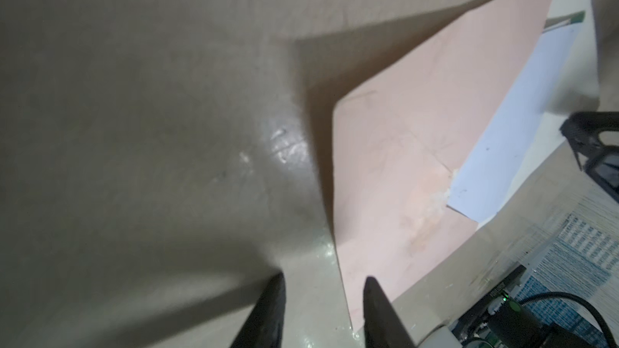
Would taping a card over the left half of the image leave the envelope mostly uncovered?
yes

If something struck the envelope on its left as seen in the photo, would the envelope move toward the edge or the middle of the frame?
the edge

